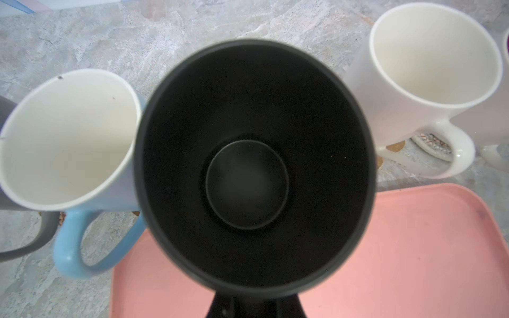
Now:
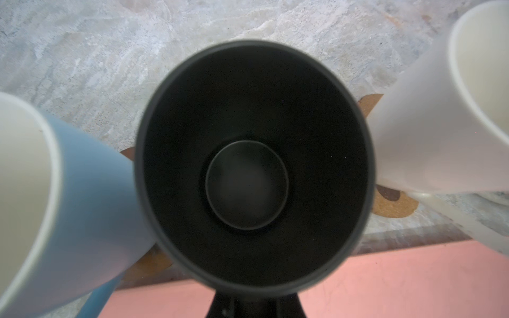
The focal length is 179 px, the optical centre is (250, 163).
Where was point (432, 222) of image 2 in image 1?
[394, 177]
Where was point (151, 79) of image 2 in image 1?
hidden
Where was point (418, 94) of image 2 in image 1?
[357, 68]
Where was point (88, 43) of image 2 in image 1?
[117, 47]
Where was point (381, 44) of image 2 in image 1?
[356, 39]
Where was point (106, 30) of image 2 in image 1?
[131, 37]
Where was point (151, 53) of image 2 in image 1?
[168, 54]
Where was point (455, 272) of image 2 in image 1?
[410, 212]
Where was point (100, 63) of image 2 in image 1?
[128, 63]
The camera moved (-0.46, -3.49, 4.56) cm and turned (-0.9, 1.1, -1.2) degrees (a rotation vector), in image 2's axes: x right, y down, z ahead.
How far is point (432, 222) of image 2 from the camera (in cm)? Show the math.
Match in image 1: (394, 177)
Lens distortion: small
Corrected for the turn = (394, 177) rotated by (0.9, -1.1, 1.2) degrees = (388, 177)
Parallax in y = 177 - 222 = -45 px
Pixels from centre = 177 - 163 = 14 px
Depth = (focal length * move down - pixels from centre * move ahead) / parallax = (179 * (-3.49) - 14 * 4.56) / (-45) = (-624.71 - 63.84) / (-45) = -688.55 / (-45) = 15.3 cm
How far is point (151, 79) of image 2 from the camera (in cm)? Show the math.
Match in image 1: hidden, so can't triangulate
Depth by eye ≈ 20.5 cm
